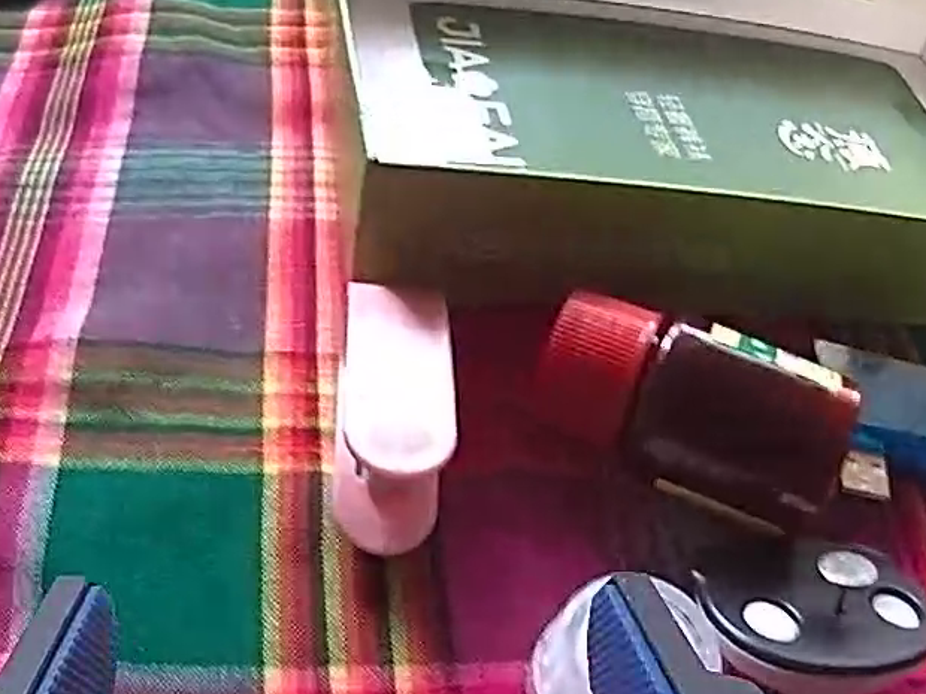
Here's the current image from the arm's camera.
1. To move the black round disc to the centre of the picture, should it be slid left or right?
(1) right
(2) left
(2)
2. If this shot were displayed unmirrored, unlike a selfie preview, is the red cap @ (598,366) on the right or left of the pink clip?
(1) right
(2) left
(1)
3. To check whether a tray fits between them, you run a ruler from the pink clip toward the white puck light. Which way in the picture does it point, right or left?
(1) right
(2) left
(1)
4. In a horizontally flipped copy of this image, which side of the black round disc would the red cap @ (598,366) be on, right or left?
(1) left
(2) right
(2)
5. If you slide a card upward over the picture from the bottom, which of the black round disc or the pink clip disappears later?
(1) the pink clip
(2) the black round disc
(1)
